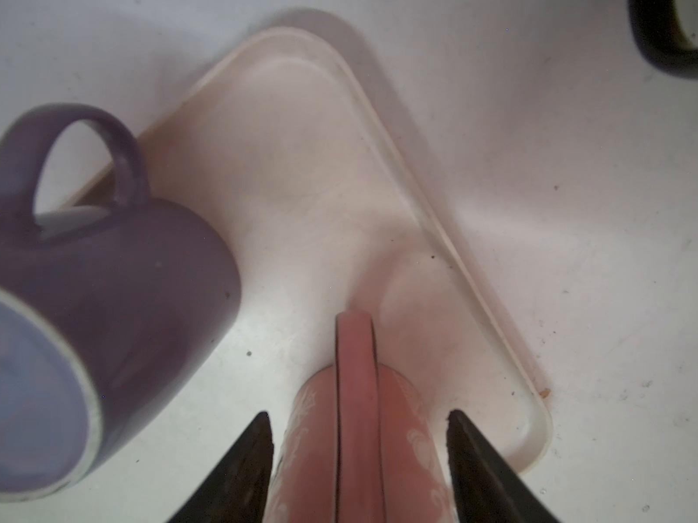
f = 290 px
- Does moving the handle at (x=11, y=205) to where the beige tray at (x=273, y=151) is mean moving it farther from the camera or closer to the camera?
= farther
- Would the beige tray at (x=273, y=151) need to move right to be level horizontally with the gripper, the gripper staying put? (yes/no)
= Yes
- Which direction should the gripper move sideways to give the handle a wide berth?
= right
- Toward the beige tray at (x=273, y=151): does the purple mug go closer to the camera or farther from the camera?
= farther
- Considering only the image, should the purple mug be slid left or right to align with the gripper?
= right
